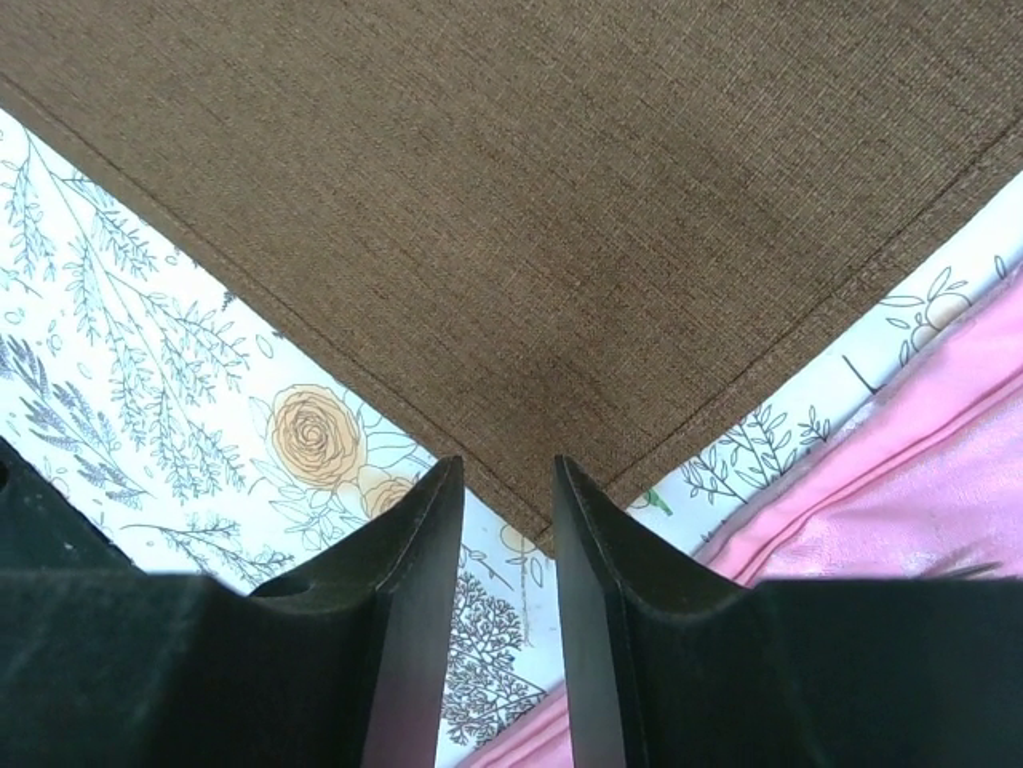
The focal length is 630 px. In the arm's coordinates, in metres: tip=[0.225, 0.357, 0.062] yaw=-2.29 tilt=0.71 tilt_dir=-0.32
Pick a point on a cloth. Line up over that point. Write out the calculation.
Cloth: pixel (555, 224)
Spot straight below the gripper: (551, 426)
Gap right in the image ≈ 0.000 m
Gap up in the image ≈ 0.058 m
Image right, in the arm's axes = (cos(yaw), sin(yaw)) = (cos(-2.29), sin(-2.29)) = (-0.659, -0.752)
Image up, in the arm's axes = (-sin(yaw), cos(yaw)) = (0.752, -0.659)
Move = gap right × image right + gap up × image up = 0.000 × (-0.659, -0.752) + 0.058 × (0.752, -0.659) = (0.044, -0.038) m
Goal = tip + move = (0.225, 0.357) + (0.044, -0.038) = (0.269, 0.319) m
Distance to move = √(0.044² + (-0.038)²) = 0.058 m
Lined up before the move (within 0.02 m)? 0.058 ≥ 0.02, so no
